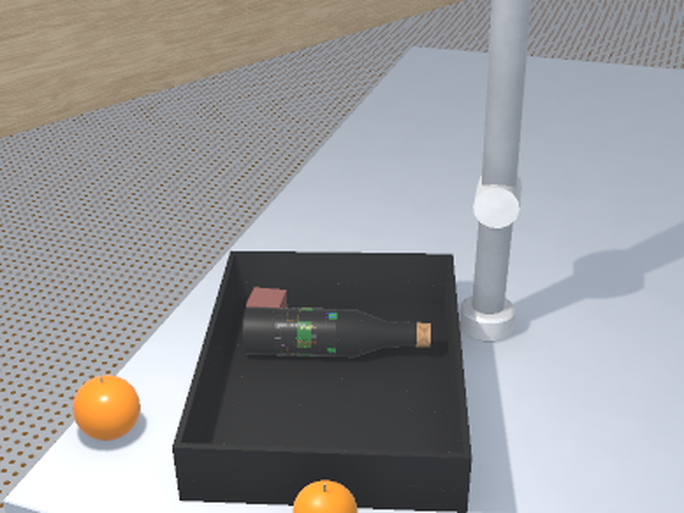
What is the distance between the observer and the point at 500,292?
3.937ft

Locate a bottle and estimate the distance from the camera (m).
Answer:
[324,332], 1.155 m

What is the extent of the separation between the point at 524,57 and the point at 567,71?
108.4 centimetres

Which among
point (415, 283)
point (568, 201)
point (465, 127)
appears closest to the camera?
point (415, 283)

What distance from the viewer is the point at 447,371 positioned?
1162 millimetres

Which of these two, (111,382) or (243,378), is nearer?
(111,382)

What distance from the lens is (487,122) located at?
109.6 cm

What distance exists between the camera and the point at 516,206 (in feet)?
3.680

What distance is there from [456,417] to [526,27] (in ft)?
1.403

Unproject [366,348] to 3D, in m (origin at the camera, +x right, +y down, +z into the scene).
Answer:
(0.030, 0.114, 1.165)

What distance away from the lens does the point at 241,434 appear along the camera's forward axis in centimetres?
106.2

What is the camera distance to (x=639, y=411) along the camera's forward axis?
3.605 ft

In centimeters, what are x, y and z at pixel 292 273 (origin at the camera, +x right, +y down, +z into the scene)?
(-6.7, 2.3, 128.7)

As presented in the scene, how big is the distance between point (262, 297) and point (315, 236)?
0.855 feet

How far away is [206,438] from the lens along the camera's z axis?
41.60 inches

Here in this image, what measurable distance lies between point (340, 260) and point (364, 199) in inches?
12.64

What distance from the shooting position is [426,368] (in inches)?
46.02

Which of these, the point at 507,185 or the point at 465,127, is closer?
the point at 507,185
